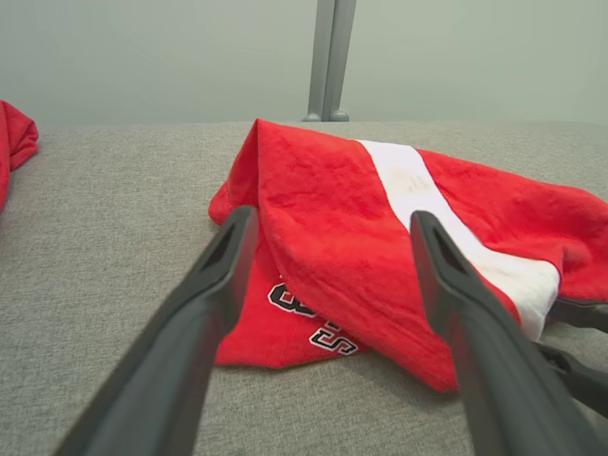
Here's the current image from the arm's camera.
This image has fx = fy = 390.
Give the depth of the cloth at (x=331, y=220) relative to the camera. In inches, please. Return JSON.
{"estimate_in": 8.1}
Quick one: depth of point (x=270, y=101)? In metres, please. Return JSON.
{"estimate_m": 0.675}
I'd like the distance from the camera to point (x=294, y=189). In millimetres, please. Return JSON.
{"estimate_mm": 203}
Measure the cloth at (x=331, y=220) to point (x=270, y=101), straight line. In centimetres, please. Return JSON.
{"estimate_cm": 52.5}
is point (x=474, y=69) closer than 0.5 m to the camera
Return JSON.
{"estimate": false}
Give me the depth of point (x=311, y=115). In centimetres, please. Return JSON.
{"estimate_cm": 70.1}
